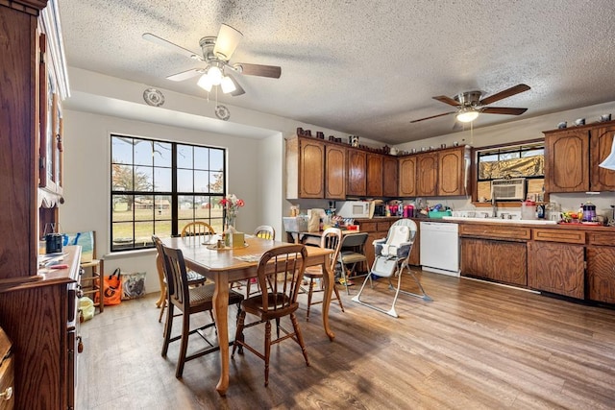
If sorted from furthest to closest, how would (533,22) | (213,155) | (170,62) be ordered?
1. (213,155)
2. (170,62)
3. (533,22)

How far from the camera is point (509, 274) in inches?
161

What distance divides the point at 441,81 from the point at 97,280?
4439 mm

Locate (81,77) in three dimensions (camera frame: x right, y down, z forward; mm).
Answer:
(-2245, -1268, 2836)

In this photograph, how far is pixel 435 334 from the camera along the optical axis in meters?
2.61

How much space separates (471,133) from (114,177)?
18.8 ft

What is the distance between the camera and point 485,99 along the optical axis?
3.04m

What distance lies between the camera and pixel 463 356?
224cm

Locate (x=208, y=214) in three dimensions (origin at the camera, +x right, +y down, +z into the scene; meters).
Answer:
(-1.56, 0.15, 4.48)

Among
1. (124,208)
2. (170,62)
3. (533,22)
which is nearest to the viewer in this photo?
(533,22)

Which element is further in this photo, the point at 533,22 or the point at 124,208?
the point at 124,208

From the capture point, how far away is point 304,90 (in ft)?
11.1

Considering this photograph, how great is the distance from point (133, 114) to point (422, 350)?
13.2ft

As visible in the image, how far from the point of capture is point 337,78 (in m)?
3.04

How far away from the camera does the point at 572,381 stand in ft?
6.32

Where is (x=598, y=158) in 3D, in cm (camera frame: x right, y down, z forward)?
(368, -58, 362)

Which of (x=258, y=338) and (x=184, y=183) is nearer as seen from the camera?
(x=258, y=338)

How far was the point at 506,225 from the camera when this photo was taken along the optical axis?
4113 millimetres

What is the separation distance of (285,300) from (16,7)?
2070 mm

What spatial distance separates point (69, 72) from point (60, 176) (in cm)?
102

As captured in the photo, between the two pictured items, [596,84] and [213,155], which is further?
[213,155]

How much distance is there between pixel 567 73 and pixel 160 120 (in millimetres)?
4655

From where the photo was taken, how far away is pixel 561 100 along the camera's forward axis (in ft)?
12.0
